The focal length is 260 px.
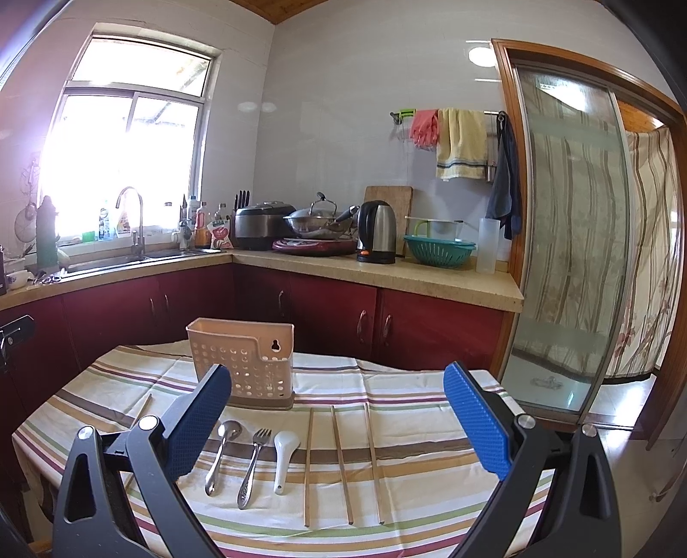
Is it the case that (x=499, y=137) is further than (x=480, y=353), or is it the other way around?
(x=499, y=137)

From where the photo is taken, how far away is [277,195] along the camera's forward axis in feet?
5.468

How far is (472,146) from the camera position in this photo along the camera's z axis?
88.9 cm

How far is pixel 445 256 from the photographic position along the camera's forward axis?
0.909 m

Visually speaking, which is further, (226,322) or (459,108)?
(459,108)

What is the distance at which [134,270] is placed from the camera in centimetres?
72.9

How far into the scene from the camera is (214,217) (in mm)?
1346

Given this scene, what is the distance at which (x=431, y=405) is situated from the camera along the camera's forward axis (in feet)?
1.482

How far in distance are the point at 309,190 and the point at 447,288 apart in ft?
3.814

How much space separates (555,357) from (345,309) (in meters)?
1.319

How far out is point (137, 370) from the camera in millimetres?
465

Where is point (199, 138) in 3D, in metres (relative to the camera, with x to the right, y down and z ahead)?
(-0.923, -1.057, 1.387)

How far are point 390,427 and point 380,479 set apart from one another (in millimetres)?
118

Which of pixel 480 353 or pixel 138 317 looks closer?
pixel 480 353

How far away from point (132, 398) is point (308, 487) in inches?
14.98

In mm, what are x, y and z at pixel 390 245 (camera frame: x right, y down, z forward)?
(202, -176, 932)

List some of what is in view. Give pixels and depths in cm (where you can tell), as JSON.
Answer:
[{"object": "steel spoon", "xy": [221, 451], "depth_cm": 30.9}, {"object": "sliding glass door", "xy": [567, 258]}, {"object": "fork", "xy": [253, 466], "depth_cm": 29.4}, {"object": "kettle", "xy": [378, 232], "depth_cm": 90.5}, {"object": "white spoon", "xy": [284, 457], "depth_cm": 30.6}, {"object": "beige perforated utensil holder", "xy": [245, 365], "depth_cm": 40.3}]

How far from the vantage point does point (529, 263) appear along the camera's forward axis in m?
1.060
